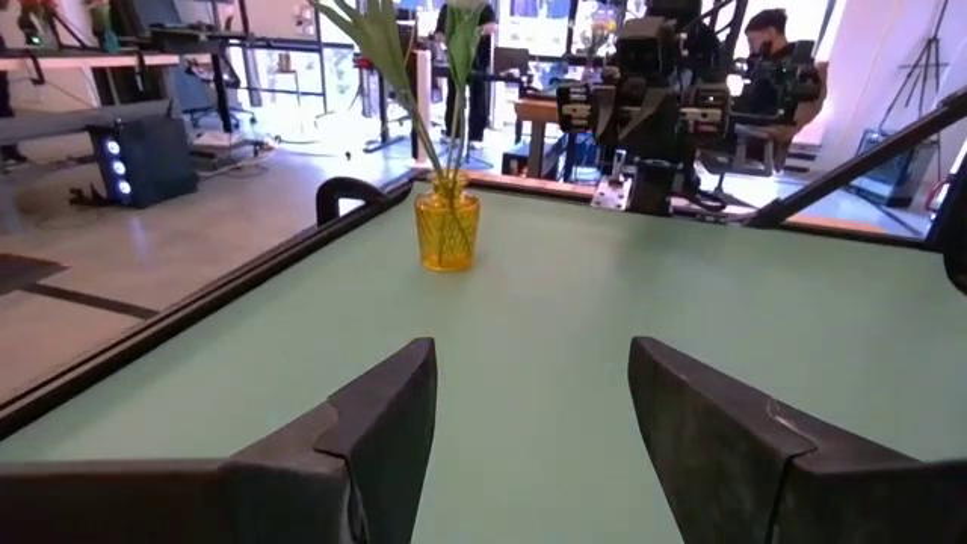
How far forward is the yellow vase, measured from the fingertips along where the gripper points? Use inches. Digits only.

16.1

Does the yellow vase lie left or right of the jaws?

left

